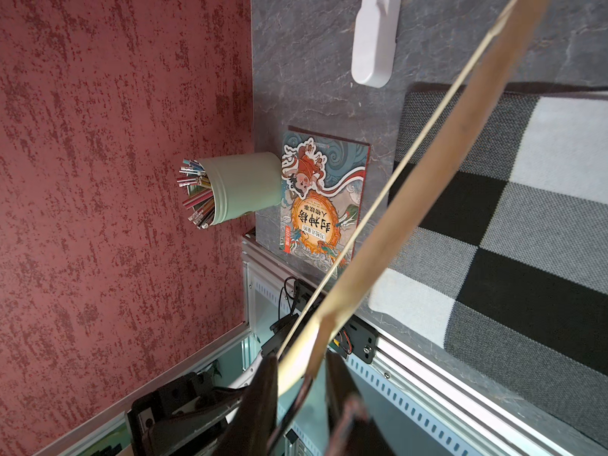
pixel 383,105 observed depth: 13.4 in
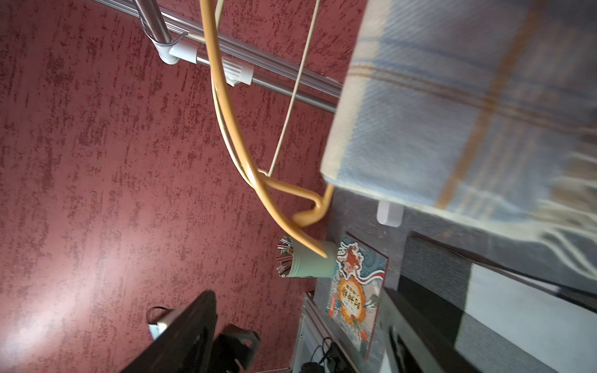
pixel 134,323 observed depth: 24.3 in
